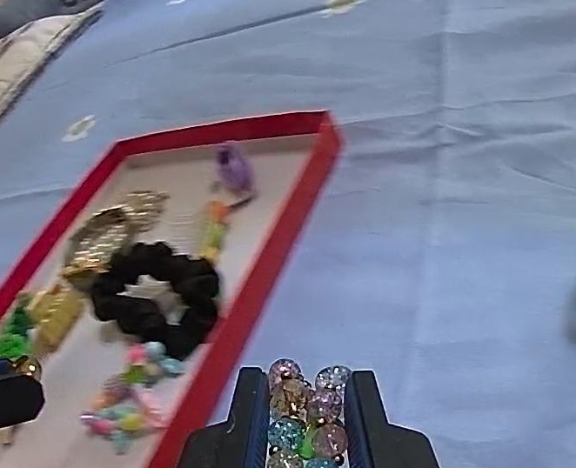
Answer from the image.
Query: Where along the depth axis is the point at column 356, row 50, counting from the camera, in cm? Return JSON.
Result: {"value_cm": 43}
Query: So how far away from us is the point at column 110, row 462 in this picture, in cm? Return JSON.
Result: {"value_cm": 24}
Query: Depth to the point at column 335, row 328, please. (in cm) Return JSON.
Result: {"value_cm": 25}
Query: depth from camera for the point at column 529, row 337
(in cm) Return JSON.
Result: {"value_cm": 21}
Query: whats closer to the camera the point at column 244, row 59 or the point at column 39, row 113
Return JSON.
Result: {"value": "point at column 244, row 59"}
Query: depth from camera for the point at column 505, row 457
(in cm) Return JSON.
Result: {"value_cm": 18}
